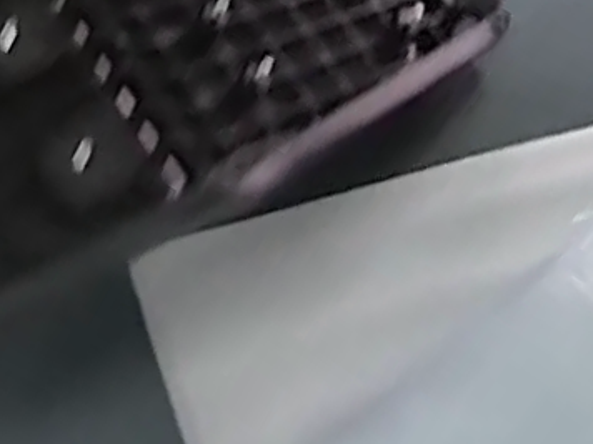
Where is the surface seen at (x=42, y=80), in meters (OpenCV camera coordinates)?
(-0.138, -0.077, 0.503)

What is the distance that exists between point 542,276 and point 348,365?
0.491 feet

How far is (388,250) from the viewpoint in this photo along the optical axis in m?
0.701

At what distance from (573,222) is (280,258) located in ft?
0.695

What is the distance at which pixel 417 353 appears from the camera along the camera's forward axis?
668 millimetres

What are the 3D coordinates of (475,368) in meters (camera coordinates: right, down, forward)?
(0.119, 0.100, 0.667)

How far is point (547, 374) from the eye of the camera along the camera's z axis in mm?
670

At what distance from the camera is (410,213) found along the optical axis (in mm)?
715

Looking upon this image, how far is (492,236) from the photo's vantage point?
0.706 meters

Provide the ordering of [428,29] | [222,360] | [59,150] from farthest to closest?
[428,29], [222,360], [59,150]

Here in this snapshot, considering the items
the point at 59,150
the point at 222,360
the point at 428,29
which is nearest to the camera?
the point at 59,150

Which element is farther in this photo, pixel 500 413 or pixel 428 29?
pixel 428 29

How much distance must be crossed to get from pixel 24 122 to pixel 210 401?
0.247 metres

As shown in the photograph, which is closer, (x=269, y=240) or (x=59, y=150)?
(x=59, y=150)

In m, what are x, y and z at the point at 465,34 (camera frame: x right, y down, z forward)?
(0.124, -0.141, 0.736)

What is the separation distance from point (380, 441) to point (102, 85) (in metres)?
0.299

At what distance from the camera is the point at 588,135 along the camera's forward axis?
75.7 centimetres

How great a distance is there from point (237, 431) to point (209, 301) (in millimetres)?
94

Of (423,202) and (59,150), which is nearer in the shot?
(59,150)

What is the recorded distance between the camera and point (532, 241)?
70.6cm

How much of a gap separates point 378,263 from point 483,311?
3.08 inches

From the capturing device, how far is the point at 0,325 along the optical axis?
628mm

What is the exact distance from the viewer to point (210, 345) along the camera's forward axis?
66.3 centimetres
